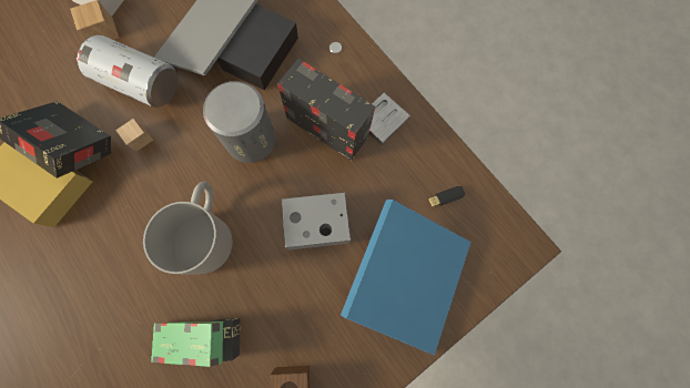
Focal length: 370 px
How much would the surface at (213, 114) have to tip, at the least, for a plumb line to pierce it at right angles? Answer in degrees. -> 1
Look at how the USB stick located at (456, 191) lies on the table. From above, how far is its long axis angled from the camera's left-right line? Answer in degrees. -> 21
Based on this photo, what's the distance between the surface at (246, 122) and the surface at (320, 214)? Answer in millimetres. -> 149
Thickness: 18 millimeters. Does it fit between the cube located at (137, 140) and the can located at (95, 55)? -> Yes
